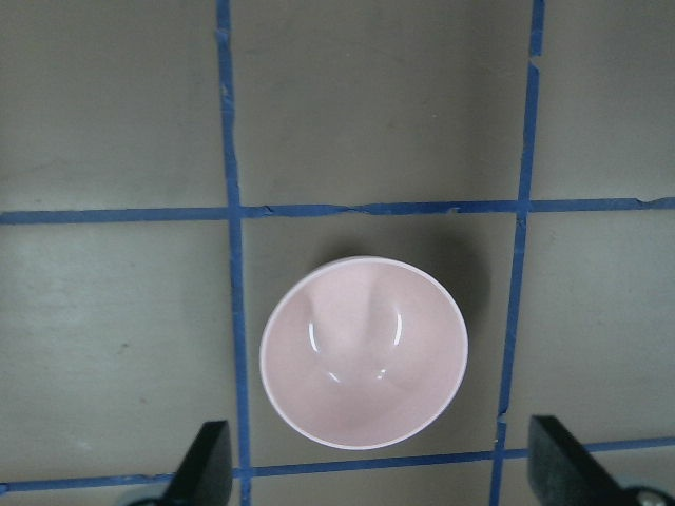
Operator: For this image, determine the depth of pixel (327, 313).
A. 38.5cm
B. 58.9cm
C. 90.1cm
Robot: A
Operator: What's the camera depth reading for pixel (268, 192)?
A. 18.9cm
B. 35.8cm
Robot: B
Operator: Distance of pixel (238, 399) from the lens?
A. 74.2cm
B. 40.1cm
Robot: B
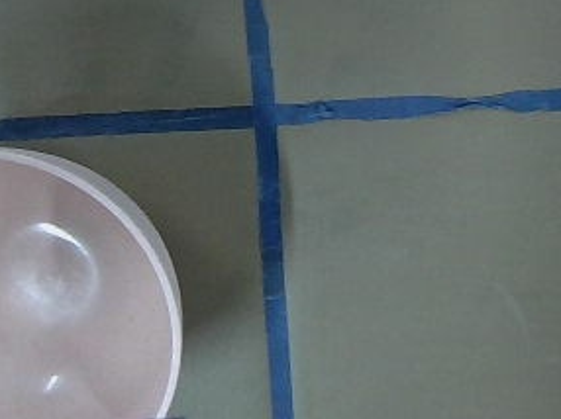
Operator: For this image, determine the depth of pixel (65, 369).
A. 27.0cm
B. 72.5cm
C. 44.3cm
Robot: C
Operator: What's the camera depth reading for pixel (356, 98)?
A. 282.3cm
B. 146.2cm
C. 75.7cm
D. 39.2cm
Robot: D
Operator: Distance of pixel (357, 8) from the lens?
A. 22.6cm
B. 8.0cm
C. 38.1cm
D. 13.4cm
Robot: C
